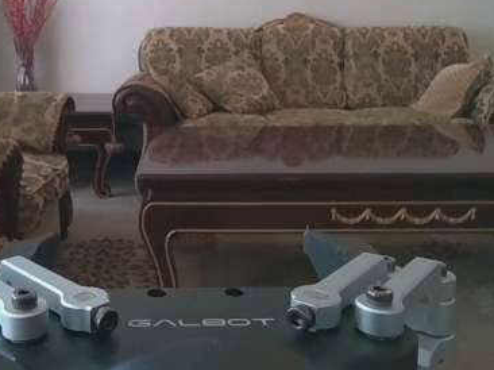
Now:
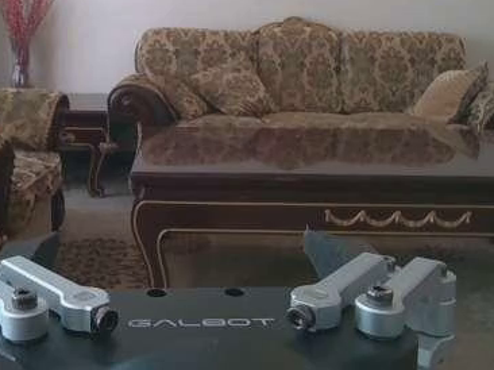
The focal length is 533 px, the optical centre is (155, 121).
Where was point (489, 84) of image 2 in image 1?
[493, 77]
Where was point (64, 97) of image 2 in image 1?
[69, 99]
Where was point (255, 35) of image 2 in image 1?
[258, 32]
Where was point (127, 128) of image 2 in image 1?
[133, 129]
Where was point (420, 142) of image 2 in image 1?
[425, 137]
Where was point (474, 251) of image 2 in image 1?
[480, 245]
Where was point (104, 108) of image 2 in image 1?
[109, 109]
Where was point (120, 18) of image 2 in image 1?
[123, 18]
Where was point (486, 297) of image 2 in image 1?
[493, 291]
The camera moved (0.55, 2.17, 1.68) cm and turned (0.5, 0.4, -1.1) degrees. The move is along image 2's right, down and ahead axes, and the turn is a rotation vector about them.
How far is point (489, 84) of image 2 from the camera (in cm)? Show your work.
Match in image 1: (493, 77)
Lens distortion: small
Corrected for the turn = (493, 77) rotated by (-0.5, -0.4, 1.1) degrees = (488, 88)
Shift in y = 88 − 84 = 4 px, too small to triangulate
Depth by eye ≈ 281.7 cm
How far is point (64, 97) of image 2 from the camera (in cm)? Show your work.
Match in image 1: (69, 99)
Lens distortion: small
Corrected for the turn = (69, 99) rotated by (-0.5, -0.4, 1.1) degrees = (66, 102)
Shift in y = 102 − 97 = 5 px, too small to triangulate
Depth by eye ≈ 234.0 cm
